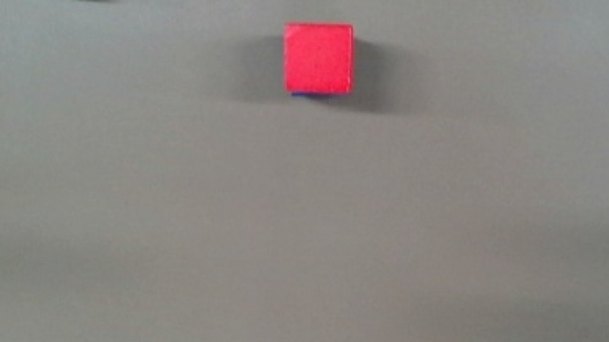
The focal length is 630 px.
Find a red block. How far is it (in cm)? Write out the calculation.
Location: (319, 49)
Edges: (318, 23), (318, 94)
Size in pixels = 94 - 23 = 71 px
Actual size: about 5.1 cm
Depth = focal length * actual size / size in pixels = 630 * 5.1 / 71 = 45.3 cm
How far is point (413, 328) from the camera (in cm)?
59.8
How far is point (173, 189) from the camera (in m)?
0.579
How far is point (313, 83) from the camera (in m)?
0.461
